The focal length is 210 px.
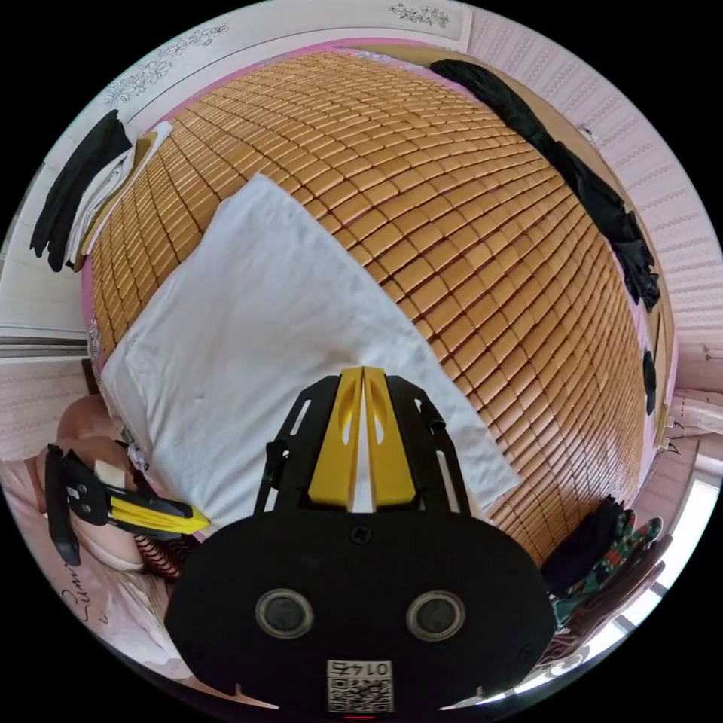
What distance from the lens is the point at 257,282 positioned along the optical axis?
0.180 m

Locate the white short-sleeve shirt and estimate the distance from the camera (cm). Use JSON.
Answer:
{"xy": [263, 331], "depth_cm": 18.5}

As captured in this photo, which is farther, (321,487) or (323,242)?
(323,242)

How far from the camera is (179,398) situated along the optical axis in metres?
0.183

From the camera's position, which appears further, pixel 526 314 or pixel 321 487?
pixel 526 314

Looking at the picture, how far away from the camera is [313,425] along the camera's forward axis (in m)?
0.082

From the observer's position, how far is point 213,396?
185 mm

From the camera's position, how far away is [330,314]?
0.618 ft

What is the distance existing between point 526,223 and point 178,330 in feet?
1.536

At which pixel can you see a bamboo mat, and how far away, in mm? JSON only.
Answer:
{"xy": [452, 188], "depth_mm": 193}

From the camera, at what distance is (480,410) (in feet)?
0.686

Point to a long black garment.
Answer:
[596, 196]

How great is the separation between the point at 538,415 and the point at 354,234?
310 mm

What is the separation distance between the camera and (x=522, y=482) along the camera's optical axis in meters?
0.219

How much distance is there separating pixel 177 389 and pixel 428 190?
1.218 ft

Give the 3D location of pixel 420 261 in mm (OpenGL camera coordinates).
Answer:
(59, 111, -196)

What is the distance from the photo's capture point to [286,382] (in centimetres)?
18.9

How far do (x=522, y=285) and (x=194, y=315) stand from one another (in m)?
0.380

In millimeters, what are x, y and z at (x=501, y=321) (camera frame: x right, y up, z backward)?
(157, 55, -206)
